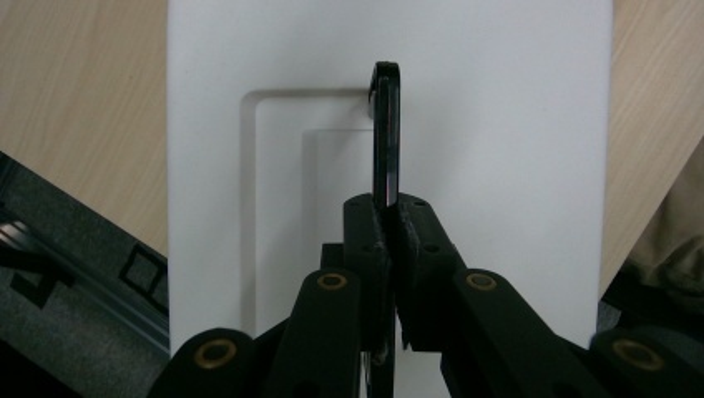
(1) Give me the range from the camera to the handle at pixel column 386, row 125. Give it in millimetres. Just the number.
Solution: 99
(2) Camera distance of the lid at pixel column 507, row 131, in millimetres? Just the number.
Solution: 175
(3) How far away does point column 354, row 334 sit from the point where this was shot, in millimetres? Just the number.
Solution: 59
